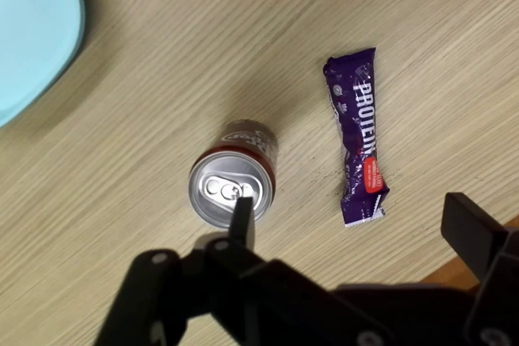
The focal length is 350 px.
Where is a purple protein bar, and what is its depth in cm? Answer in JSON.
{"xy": [357, 130], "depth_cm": 28.6}
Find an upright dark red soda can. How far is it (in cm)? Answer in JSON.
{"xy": [227, 187], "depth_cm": 22.2}
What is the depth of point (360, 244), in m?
0.351
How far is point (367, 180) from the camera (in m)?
0.301
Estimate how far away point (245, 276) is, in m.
0.094
